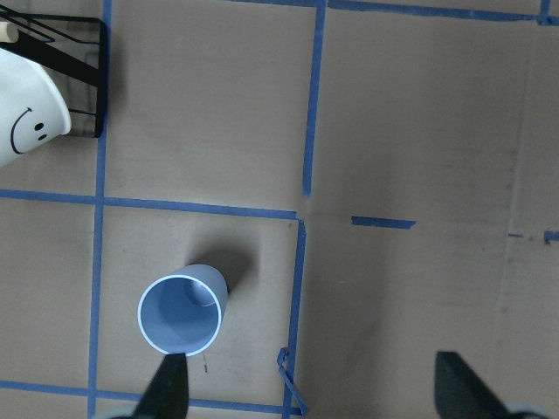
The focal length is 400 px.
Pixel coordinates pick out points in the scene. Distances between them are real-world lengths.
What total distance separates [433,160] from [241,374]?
340 mm

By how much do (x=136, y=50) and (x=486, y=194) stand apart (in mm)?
431

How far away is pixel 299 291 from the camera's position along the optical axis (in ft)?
1.571

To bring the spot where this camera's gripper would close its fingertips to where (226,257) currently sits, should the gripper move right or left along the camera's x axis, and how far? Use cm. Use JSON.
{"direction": "left", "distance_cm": 7.9}

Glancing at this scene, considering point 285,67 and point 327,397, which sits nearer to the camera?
point 285,67

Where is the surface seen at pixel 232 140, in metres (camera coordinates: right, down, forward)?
(-0.058, -0.078, 0.464)

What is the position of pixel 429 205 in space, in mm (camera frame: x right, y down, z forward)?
(168, -4, 466)

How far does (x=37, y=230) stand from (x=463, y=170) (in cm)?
50.3

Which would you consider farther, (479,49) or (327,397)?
(327,397)

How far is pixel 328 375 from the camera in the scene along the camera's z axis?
1.599 feet

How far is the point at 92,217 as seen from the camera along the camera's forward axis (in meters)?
0.476

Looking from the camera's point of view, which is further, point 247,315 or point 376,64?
point 247,315

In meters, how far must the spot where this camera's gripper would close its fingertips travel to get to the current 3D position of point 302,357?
0.347

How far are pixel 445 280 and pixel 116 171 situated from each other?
1.329ft

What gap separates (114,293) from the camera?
1.591 ft

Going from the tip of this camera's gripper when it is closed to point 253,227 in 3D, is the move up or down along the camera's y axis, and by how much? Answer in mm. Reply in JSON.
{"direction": "up", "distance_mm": 37}

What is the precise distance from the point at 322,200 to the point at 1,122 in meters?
0.316

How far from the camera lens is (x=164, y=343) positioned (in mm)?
392

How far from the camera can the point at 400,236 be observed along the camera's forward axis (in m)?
0.470

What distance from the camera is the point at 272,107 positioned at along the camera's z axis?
0.460 metres

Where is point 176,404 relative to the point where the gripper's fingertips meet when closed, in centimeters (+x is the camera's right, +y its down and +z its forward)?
(-4.6, 0.4, -3.1)

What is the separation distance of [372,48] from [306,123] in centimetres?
11.1

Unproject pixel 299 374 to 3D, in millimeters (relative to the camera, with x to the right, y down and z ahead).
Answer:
(19, 200, 488)

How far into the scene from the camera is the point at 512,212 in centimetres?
46.3

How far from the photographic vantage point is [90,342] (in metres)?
0.491
